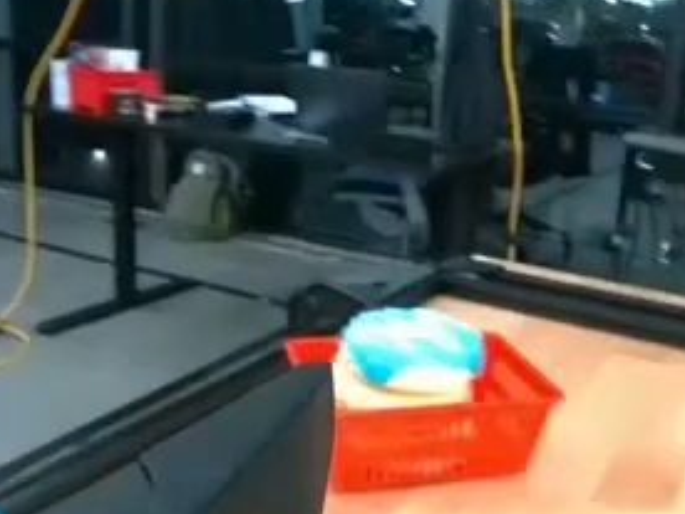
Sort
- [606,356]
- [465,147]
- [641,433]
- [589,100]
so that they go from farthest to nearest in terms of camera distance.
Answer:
[589,100] > [465,147] > [606,356] > [641,433]

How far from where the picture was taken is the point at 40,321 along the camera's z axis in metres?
3.066

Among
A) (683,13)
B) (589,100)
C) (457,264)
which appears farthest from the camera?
(589,100)

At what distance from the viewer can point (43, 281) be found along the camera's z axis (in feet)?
11.586

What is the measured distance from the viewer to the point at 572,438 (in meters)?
0.543

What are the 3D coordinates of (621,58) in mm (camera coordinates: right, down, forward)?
(1149, -816, 3178)

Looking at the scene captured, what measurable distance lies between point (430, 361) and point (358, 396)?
0.045m

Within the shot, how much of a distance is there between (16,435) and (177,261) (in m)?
1.703

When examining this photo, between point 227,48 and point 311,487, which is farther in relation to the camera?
point 227,48

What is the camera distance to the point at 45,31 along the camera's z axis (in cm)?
449.1

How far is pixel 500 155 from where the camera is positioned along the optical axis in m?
2.609

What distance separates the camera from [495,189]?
267.9 centimetres

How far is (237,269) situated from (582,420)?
329.1 centimetres

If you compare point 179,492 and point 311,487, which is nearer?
point 179,492

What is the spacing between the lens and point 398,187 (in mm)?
3334

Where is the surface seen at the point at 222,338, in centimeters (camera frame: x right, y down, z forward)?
(-41.9, 29.6, 298.8)

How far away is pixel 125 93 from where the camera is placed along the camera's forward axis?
2.744m

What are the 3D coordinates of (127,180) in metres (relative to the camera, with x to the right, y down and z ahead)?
(-0.814, -0.298, 3.263)

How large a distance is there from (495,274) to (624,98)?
2626 mm

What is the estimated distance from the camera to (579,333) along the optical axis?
74.7 centimetres

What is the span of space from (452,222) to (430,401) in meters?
2.179

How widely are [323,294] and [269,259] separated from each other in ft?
10.835

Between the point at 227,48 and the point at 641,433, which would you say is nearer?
the point at 641,433
